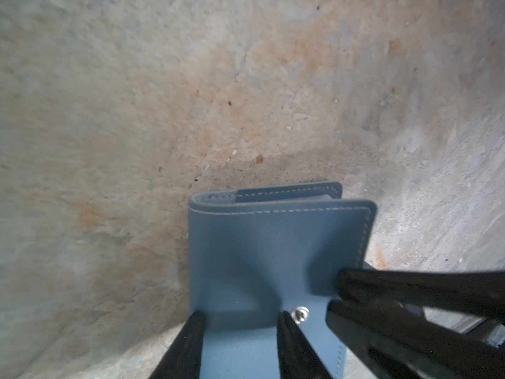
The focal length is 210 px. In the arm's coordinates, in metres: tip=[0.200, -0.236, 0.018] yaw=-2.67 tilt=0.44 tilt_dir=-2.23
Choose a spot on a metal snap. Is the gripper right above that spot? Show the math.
Metal snap: at (301, 314)
Going straight down, the gripper lands at: (236, 324)
Error right in the picture ~ 0.029 m
Error up in the picture ~ 0.001 m
Picture right, in the arm's axes = (cos(yaw), sin(yaw)) = (cos(-2.67), sin(-2.67)) = (-0.891, -0.454)
Picture up, in the arm's axes = (-sin(yaw), cos(yaw)) = (0.454, -0.891)
Move = error right * picture right + error up * picture up = 0.029 * (-0.891, -0.454) + 0.001 * (0.454, -0.891) = (-0.025, -0.014) m
Goal = tip + move = (0.200, -0.236) + (-0.025, -0.014) = (0.175, -0.250) m
Distance to move = sqrt((-0.025)**2 + (-0.014)**2) = 0.029 m
Lined up (within 0.02 m)? 0.029 >= 0.02, so no
